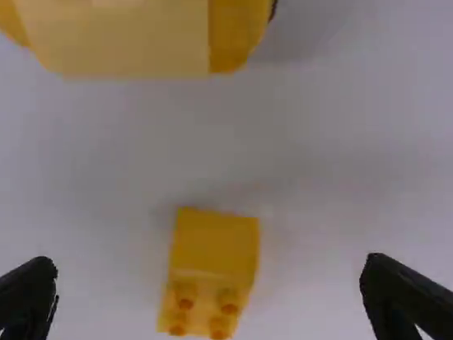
The distance from the gripper fingertips to the yellow block at (212, 262) is what, in metres? Number only. 0.015
